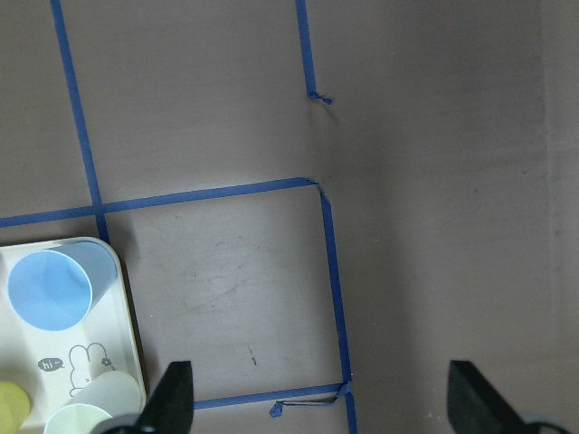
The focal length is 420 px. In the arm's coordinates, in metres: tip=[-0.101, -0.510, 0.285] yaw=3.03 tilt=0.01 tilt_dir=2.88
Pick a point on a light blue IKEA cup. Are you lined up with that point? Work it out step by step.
Light blue IKEA cup: at (57, 284)
Going straight down, the gripper lands at: (301, 240)
Gap right in the picture ≈ -0.254 m
Gap up in the picture ≈ -0.035 m
Picture right, in the arm's axes = (cos(yaw), sin(yaw)) = (cos(3.03), sin(3.03)) = (-0.994, 0.111)
Picture up, in the arm's axes = (-sin(yaw), cos(yaw)) = (-0.111, -0.994)
Move = gap right × picture right + gap up × picture up = -0.254 × (-0.994, 0.111) + (-0.035) × (-0.111, -0.994) = (0.256, 0.007) m
Target = tip + move = (-0.101, -0.510) + (0.256, 0.007) = (0.155, -0.503) m
Distance to move = √(0.256² + 0.007²) = 0.256 m
Lined up (within 0.02 m)? 0.256 ≥ 0.02, so no
